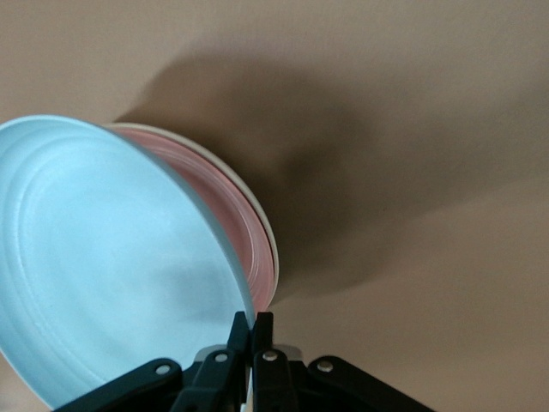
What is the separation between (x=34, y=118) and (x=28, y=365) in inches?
6.47

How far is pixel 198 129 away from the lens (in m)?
0.232

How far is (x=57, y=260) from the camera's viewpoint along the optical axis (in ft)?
0.683

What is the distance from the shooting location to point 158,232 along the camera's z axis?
177 mm

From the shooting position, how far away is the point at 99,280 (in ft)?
0.676

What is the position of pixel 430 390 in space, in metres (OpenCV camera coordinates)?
(0.134, 0.160, 0.288)

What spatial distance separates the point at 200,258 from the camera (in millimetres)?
174

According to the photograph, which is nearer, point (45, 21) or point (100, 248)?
point (100, 248)

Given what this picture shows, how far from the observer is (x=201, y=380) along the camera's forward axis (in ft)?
0.334

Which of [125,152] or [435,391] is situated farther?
[435,391]

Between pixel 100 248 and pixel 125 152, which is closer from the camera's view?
pixel 125 152

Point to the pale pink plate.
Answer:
[244, 227]

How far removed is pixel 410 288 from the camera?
0.250 m

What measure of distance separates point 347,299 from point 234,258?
154 millimetres

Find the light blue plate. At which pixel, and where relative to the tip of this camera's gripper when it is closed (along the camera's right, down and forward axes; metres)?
(112,258), offset (-0.086, -0.029, 0.032)

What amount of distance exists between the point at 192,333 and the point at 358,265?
0.424 feet

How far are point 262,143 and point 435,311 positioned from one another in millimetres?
181

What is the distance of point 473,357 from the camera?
0.852 feet

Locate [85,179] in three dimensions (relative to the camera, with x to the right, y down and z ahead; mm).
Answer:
(-104, -15, 178)

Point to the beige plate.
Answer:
(270, 234)
